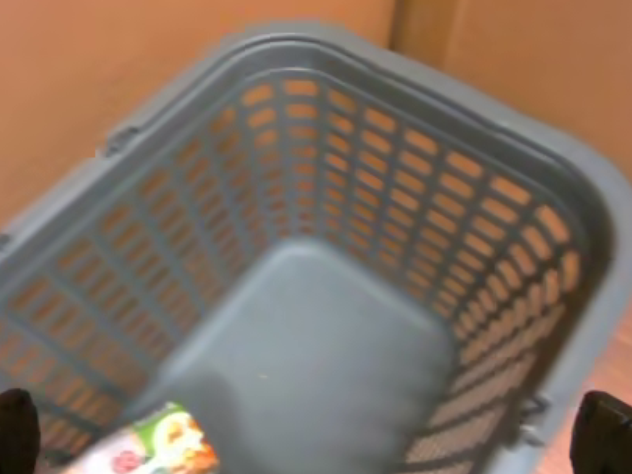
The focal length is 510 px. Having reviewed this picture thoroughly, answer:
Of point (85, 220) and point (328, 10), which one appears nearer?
point (85, 220)

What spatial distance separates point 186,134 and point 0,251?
0.137 meters

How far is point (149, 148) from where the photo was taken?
0.326 m

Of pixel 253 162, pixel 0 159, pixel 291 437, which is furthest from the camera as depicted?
pixel 291 437

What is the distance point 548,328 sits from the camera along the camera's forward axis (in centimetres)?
29.9

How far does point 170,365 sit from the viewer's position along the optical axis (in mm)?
492

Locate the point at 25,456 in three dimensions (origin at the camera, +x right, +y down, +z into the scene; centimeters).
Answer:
(-5.2, 4.0, 8.8)

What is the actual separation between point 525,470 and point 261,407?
0.304 metres

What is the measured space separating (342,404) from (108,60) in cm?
36.1

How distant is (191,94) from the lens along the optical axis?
0.335 meters

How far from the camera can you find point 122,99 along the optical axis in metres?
0.422

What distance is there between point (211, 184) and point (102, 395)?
0.210 meters

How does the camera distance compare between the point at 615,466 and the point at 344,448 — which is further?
the point at 344,448

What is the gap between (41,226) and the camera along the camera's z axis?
0.287 meters

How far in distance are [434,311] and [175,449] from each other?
0.274 metres

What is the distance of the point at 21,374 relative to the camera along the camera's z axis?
0.336 meters

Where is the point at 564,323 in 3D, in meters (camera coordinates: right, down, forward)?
(0.132, 0.046, 0.274)

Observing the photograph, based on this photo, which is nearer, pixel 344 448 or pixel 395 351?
pixel 344 448

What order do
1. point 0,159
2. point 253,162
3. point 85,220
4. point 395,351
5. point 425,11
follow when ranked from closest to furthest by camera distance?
point 85,220, point 0,159, point 253,162, point 395,351, point 425,11

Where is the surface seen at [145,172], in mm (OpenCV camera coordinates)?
(-113, -43, 332)

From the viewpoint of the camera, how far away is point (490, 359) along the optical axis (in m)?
0.392

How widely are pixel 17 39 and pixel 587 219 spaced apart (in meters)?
0.377

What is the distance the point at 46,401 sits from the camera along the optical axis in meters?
0.373
